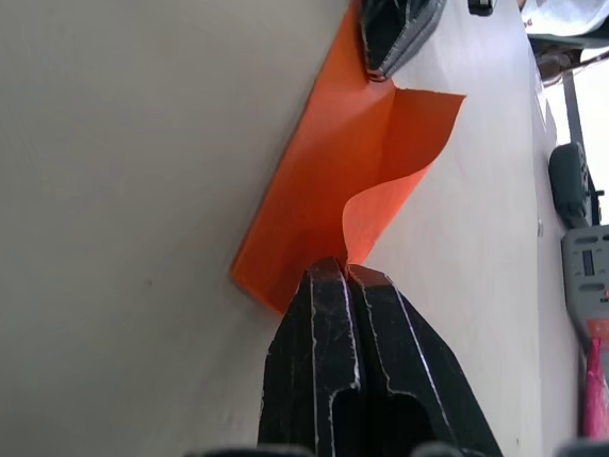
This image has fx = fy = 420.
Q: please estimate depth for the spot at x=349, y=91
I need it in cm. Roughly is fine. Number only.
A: 14
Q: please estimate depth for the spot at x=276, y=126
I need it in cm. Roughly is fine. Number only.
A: 11
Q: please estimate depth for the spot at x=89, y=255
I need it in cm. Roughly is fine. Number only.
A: 7
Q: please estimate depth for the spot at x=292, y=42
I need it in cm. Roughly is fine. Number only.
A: 13
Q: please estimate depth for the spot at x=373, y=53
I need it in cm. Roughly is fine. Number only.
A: 15
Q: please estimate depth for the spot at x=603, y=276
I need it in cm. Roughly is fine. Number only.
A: 44
